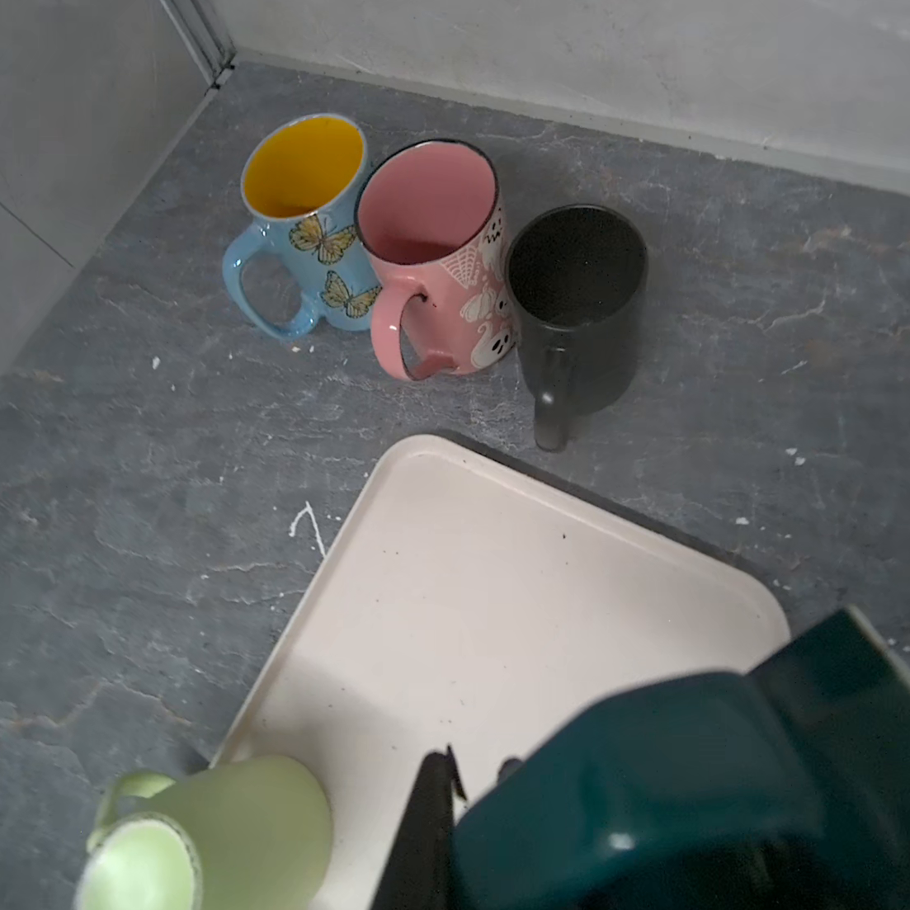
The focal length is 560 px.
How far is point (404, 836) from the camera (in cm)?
7.3
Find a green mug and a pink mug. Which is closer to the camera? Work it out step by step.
Green mug: pixel (209, 868), depth ≈ 23.2 cm
Pink mug: pixel (428, 214), depth ≈ 36.0 cm
Compare the depths: 23.2 < 36.0
Closer to the camera: green mug
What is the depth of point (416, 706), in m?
0.334
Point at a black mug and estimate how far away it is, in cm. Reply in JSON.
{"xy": [605, 256], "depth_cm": 33.7}
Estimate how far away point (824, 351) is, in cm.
36.6
